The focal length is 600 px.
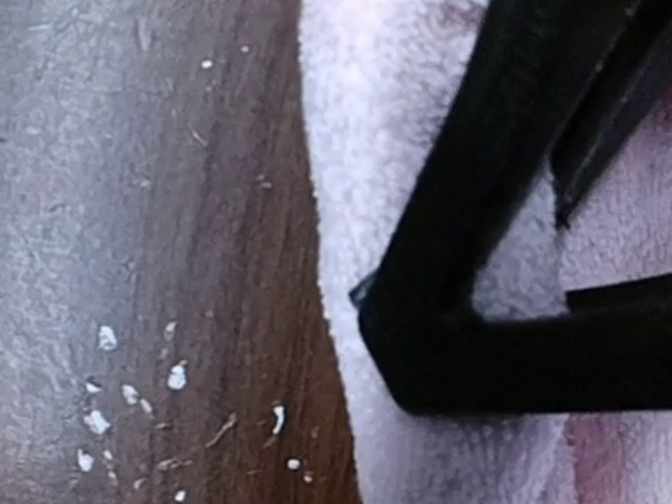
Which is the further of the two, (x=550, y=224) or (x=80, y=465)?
(x=80, y=465)

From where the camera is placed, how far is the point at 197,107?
0.093 metres

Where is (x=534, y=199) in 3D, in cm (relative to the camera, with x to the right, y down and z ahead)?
(2.3, -0.6, 6.9)

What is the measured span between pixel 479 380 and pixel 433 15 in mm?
40

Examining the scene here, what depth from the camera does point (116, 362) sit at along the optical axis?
95mm

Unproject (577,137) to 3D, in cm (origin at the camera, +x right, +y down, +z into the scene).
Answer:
(2.9, -1.4, 6.9)

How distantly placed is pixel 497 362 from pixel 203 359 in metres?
0.053

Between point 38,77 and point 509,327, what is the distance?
0.271 feet

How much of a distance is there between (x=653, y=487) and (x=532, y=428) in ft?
0.155

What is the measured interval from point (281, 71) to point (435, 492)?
0.066 meters

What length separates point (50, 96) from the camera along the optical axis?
90 millimetres

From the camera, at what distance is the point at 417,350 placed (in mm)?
68

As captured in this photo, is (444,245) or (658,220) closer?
(444,245)

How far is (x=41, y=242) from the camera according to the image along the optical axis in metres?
0.092

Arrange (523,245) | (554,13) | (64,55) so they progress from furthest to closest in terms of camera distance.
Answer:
(64,55) > (523,245) > (554,13)

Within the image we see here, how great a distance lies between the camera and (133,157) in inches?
3.64

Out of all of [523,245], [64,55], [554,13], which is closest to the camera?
[554,13]

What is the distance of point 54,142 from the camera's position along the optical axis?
0.298 feet

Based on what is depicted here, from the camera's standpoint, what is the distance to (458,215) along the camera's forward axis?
0.201 ft

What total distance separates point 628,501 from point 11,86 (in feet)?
0.425

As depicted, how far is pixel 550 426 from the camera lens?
0.070 m

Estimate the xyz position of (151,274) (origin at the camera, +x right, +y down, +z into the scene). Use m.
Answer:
(-0.030, 0.003, 0.095)

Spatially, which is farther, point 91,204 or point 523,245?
point 91,204
